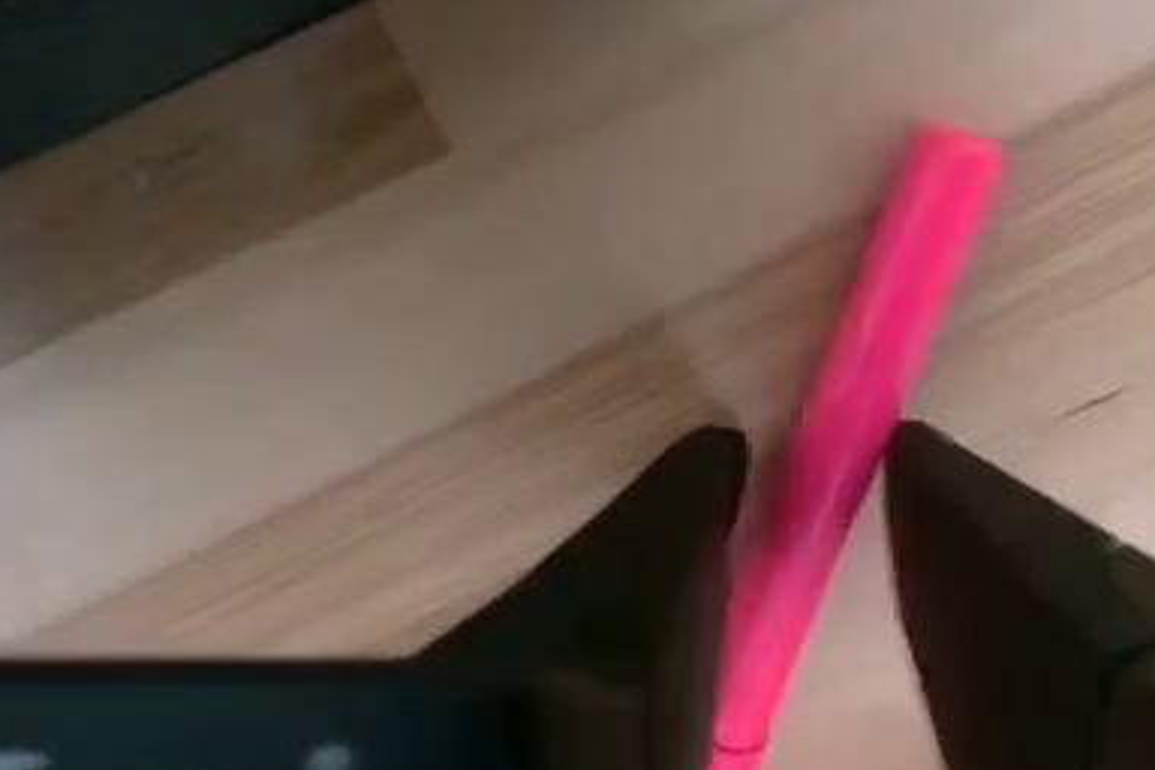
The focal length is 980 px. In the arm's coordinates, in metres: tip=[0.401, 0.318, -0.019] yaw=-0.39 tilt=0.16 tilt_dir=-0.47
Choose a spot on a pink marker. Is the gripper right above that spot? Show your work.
Pink marker: at (840, 431)
Going straight down, the gripper lands at: (811, 473)
Offset right in the picture: about -0.002 m
Offset up in the picture: about 0.014 m
Picture right, in the arm's axes = (cos(yaw), sin(yaw)) = (cos(-0.39), sin(-0.39)) = (0.925, -0.380)
Picture up, in the arm's axes = (-sin(yaw), cos(yaw)) = (0.380, 0.925)
Move = offset right * picture right + offset up * picture up = -0.002 * (0.925, -0.380) + 0.014 * (0.380, 0.925) = (0.003, 0.014) m
Goal = tip + move = (0.401, 0.318) + (0.003, 0.014) = (0.404, 0.332) m
Distance to move = sqrt(0.003^2 + 0.014^2) = 0.014 m
Lined up (within 0.02 m)? 0.014 < 0.02, so yes
